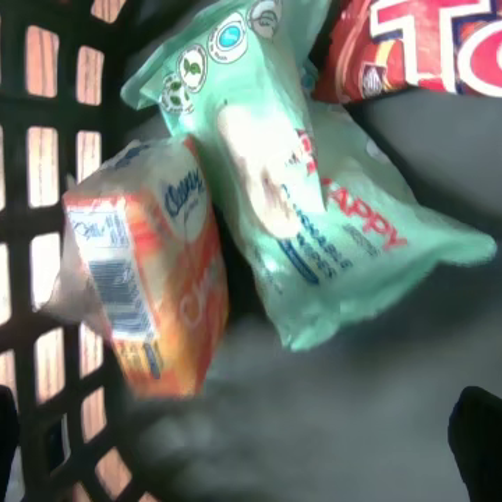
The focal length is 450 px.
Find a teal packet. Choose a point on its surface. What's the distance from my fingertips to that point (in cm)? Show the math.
Where the fingertips would meet: at (228, 412), depth ≈ 9.5 cm
Teal packet: at (335, 272), depth ≈ 13.2 cm
Ahead = object depth - fingertip depth = 13.2 - 9.5 = 3.7 cm
Right of the fingertips ≈ 3.1 cm
Down from the fingertips ≈ -2.8 cm
Straight-line distance = √(ahead² + right² + down²) = √(3.7² + 3.1² + (-2.8)²) = 5.6 cm
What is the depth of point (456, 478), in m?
0.17
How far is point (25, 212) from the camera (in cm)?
14.0
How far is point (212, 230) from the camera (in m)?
0.15
